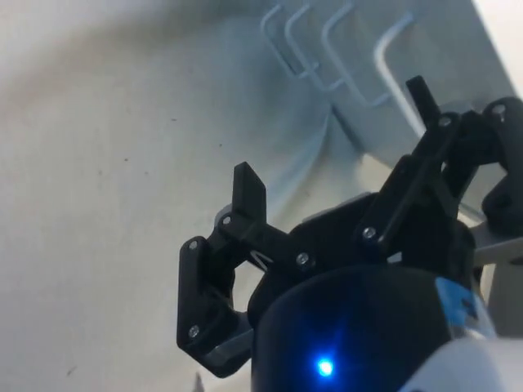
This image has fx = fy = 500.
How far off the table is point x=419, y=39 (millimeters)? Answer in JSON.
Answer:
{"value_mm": 283}
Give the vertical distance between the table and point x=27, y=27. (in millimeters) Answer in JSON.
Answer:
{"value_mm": 0}
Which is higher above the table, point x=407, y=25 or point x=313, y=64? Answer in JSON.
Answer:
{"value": "point x=407, y=25"}
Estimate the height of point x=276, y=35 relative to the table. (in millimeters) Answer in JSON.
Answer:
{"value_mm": 38}
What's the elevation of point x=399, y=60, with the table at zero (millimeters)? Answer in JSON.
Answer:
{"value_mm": 271}
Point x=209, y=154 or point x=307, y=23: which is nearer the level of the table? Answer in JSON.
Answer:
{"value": "point x=209, y=154"}
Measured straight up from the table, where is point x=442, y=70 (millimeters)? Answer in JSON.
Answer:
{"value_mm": 289}
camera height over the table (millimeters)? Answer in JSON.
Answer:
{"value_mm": 517}
